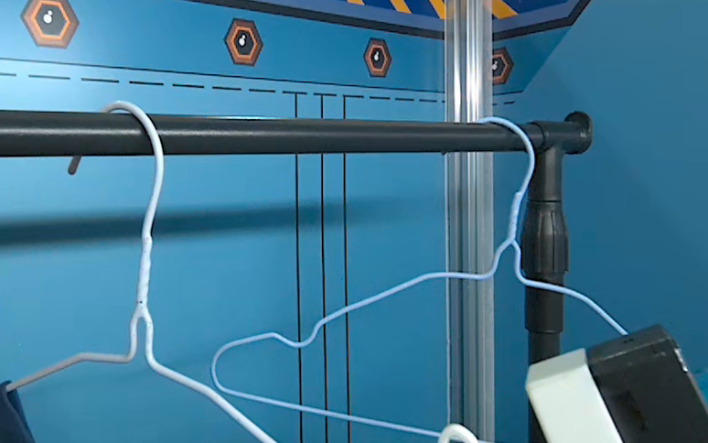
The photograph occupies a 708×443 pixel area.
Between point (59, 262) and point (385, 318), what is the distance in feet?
1.365

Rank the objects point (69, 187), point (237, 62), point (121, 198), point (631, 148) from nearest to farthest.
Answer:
1. point (69, 187)
2. point (121, 198)
3. point (237, 62)
4. point (631, 148)

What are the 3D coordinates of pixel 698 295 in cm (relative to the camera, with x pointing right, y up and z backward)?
(33.7, -6.7, -68.5)

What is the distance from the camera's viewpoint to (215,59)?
58.4 centimetres

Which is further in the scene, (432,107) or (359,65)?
(432,107)

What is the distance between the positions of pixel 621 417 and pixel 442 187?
2.146 ft

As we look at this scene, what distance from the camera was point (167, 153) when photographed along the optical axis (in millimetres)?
284

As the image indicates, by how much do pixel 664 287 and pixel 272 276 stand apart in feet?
1.348

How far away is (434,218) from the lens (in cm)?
84.1

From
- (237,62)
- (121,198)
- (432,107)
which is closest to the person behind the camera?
(121,198)

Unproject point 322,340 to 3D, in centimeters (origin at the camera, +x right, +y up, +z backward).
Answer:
(-4.2, -12.6, -71.0)

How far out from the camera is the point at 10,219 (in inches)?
17.98

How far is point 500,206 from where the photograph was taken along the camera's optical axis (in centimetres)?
84.2

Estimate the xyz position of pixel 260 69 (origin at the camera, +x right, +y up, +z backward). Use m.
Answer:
(-0.101, 0.149, -0.624)

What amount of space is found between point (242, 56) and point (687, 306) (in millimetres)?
512

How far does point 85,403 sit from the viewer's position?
1.678 ft

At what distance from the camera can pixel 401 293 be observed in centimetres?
80.1

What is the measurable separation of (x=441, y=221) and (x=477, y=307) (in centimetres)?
11.5

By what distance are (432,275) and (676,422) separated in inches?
24.51

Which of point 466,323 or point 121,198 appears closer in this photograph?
point 121,198

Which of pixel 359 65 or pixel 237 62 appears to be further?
pixel 359 65

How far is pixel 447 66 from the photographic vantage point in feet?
2.731

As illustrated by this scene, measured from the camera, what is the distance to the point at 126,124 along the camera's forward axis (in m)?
0.265
